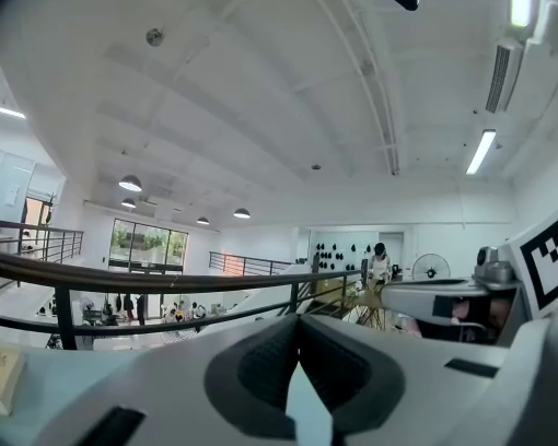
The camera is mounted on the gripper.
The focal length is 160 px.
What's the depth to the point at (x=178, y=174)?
474.3 centimetres
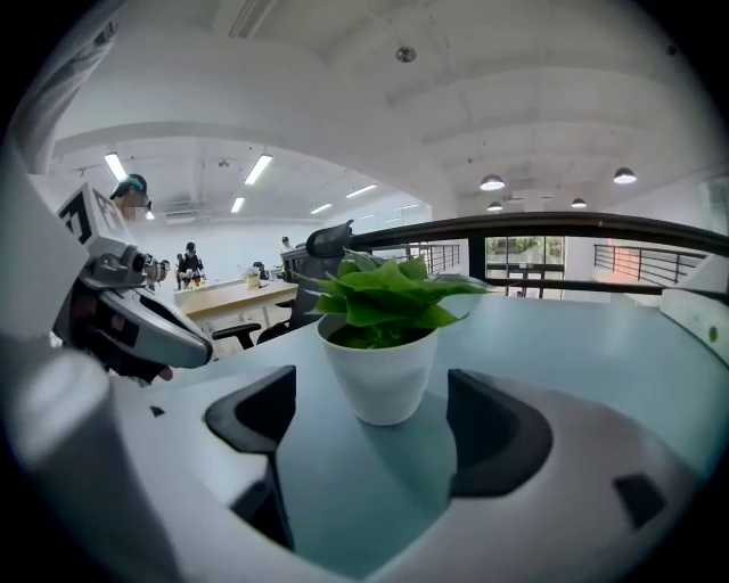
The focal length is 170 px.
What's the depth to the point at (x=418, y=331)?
12.9 centimetres
